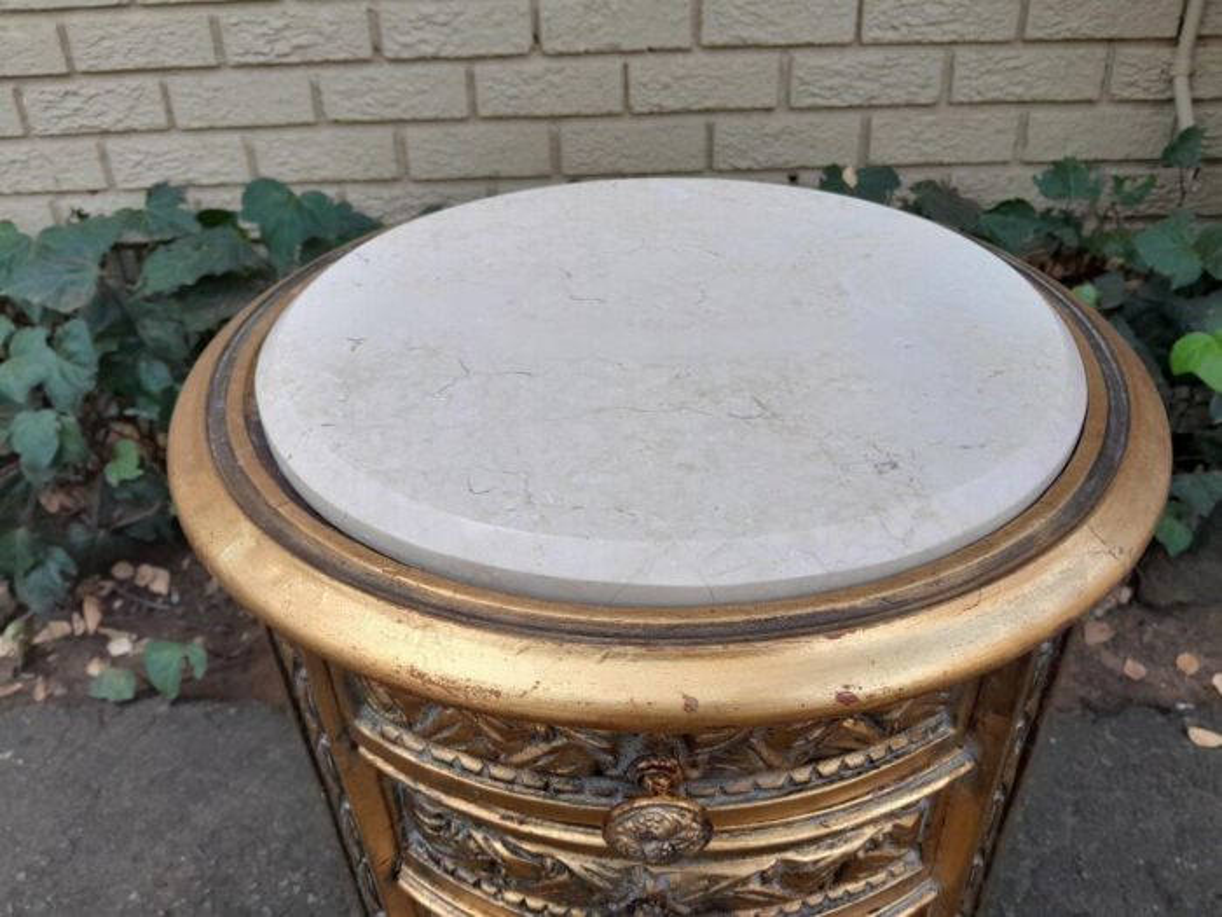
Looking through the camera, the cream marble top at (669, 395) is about 0.877 metres away.
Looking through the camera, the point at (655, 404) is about 0.870 metres away.
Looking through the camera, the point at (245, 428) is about 0.905 metres away.
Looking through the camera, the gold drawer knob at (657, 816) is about 0.832 metres away.
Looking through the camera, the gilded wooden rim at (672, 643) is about 0.756 metres away.
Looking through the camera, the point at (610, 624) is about 0.765 metres away.
